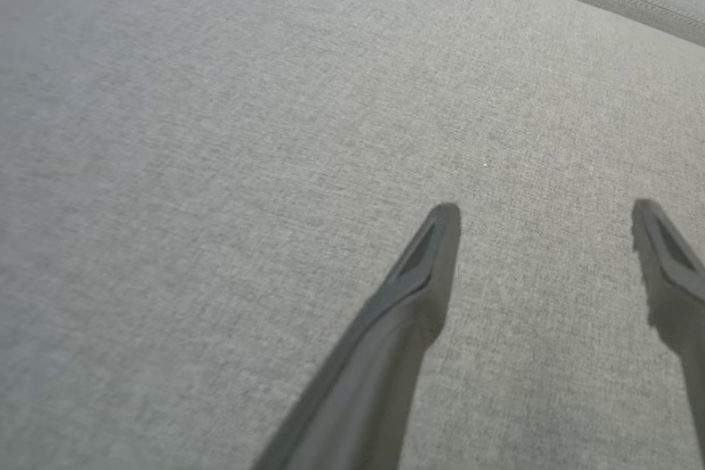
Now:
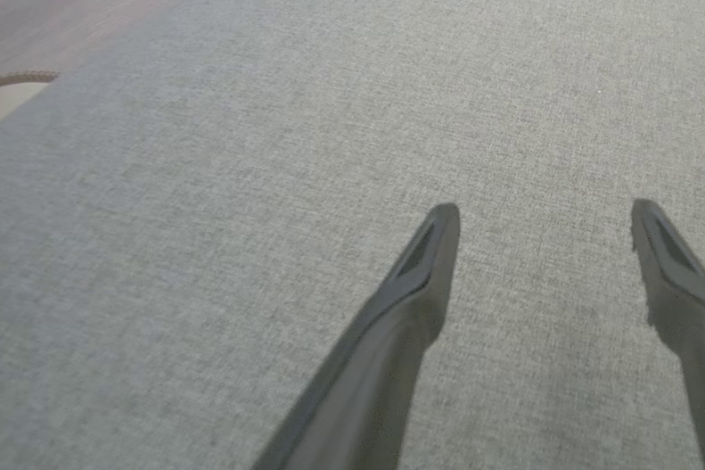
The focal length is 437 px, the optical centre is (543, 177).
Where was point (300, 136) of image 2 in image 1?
[84, 218]
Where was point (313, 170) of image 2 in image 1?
[89, 270]
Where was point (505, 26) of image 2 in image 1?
[388, 74]
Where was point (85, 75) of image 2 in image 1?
out of view
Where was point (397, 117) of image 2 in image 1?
[220, 194]
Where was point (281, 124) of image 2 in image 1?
[62, 200]
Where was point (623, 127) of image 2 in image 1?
[505, 213]
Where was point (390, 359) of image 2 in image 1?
on the gripper
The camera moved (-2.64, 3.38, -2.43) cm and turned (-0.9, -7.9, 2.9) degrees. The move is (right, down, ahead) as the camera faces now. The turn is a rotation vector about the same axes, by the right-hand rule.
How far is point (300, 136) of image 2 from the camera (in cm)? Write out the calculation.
Same point in image 1: (84, 218)
Lens distortion: too large to triangulate
Estimated depth ≈ 17.1 cm
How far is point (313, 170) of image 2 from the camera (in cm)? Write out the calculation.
Same point in image 1: (89, 270)
Lens distortion: too large to triangulate
Estimated depth ≈ 16.1 cm
